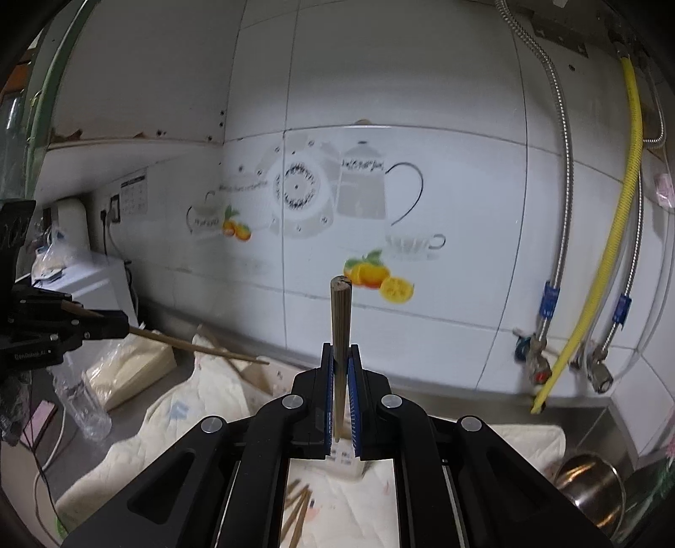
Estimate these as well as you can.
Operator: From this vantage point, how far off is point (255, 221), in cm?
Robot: approximately 38.9 centimeters
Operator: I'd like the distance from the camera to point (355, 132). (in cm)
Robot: approximately 29.4 centimeters
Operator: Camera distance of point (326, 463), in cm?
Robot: approximately 30.6 centimeters
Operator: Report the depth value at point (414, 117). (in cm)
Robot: approximately 26.2 centimeters
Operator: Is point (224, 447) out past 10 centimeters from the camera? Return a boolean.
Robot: false
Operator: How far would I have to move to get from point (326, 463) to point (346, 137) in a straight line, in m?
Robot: approximately 0.446 meters
